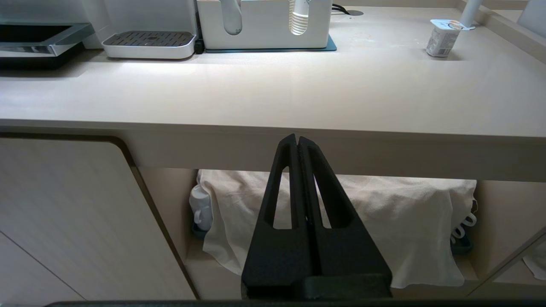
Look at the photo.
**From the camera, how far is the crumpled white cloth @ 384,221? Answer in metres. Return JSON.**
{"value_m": 0.714}

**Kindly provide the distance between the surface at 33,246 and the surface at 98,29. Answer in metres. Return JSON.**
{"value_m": 0.571}

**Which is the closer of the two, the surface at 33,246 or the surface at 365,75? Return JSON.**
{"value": "surface at 365,75"}

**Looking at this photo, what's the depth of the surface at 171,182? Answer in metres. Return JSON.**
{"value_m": 0.646}

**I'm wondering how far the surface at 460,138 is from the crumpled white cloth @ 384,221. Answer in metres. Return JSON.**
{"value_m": 0.365}

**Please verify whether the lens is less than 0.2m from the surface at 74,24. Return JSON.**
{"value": false}

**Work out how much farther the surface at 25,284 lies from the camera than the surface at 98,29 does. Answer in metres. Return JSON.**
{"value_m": 0.308}

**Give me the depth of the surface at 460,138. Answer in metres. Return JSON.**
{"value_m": 0.404}

